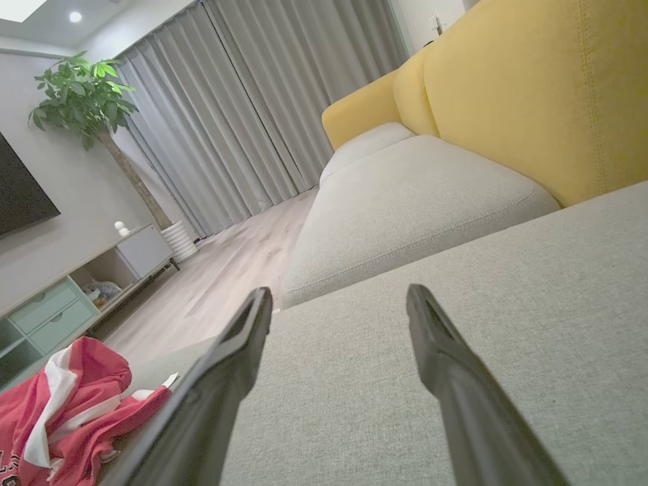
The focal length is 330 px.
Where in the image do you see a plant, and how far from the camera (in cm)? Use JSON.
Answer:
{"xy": [85, 101], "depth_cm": 295.4}

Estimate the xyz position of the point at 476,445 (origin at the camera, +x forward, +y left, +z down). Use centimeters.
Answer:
(5.8, -2.9, 3.8)

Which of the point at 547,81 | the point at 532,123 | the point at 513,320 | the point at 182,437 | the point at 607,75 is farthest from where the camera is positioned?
the point at 532,123

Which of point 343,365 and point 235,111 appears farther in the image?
point 235,111

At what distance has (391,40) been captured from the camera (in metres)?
3.31

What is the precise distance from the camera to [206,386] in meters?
0.07

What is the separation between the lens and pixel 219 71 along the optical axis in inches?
140.19

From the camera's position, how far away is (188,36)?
3476 mm

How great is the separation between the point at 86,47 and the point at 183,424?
4724 millimetres

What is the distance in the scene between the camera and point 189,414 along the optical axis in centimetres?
6.6

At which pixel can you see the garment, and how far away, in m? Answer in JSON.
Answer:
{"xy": [51, 419], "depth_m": 0.335}

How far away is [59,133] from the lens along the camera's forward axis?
9.838 ft

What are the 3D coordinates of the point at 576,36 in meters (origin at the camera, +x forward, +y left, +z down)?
(0.445, -0.339, -0.278)

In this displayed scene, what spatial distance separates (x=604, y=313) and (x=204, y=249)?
11.801ft

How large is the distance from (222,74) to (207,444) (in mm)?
4053

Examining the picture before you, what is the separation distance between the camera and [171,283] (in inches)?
112.45

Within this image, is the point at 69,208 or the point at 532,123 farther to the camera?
the point at 69,208

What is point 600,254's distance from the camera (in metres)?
0.29

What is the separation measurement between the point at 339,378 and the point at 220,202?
4.01 meters

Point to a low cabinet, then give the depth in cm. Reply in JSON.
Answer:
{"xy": [38, 311], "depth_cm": 192.0}
